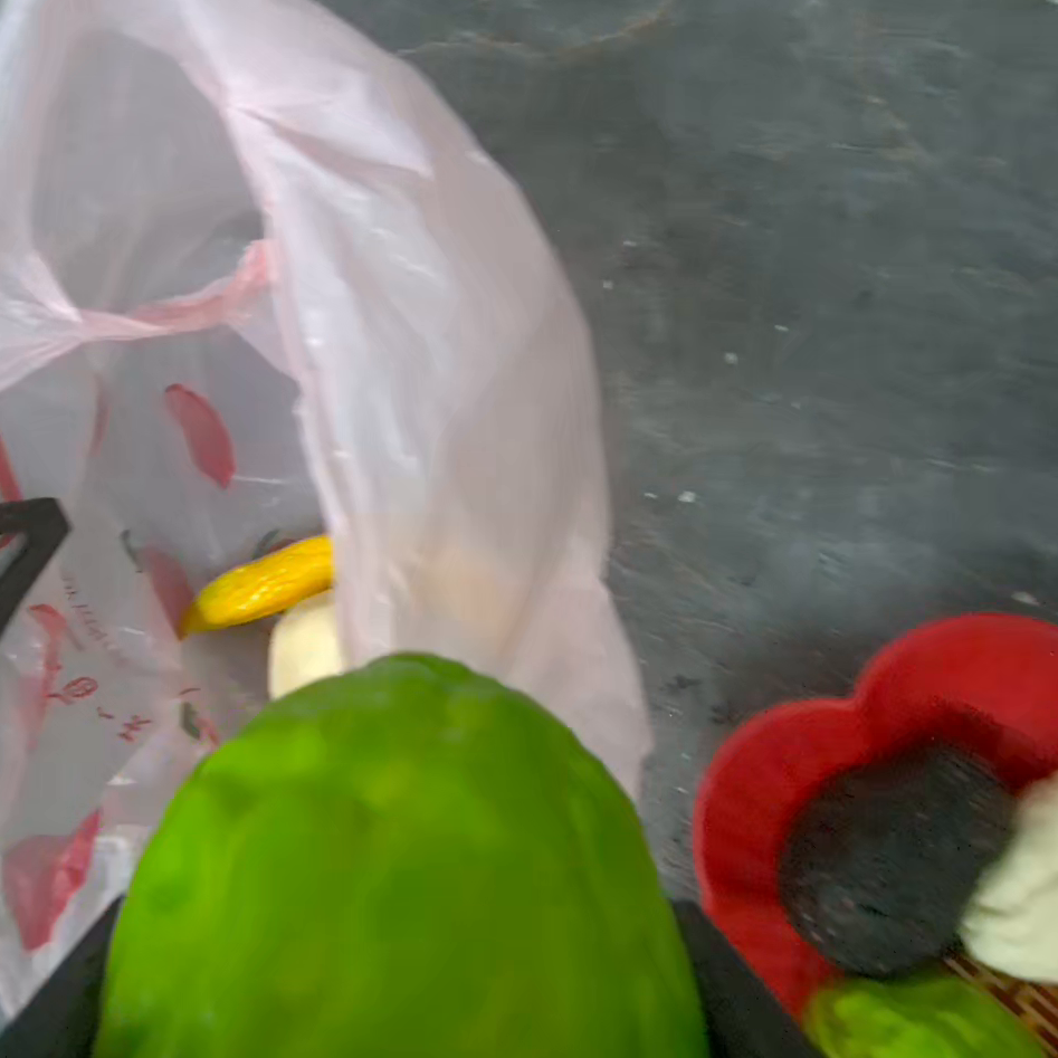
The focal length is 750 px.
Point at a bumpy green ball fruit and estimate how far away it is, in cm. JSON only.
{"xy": [387, 820], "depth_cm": 7.1}
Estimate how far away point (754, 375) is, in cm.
36.5
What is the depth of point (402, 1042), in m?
0.062
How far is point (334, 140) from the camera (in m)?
0.198
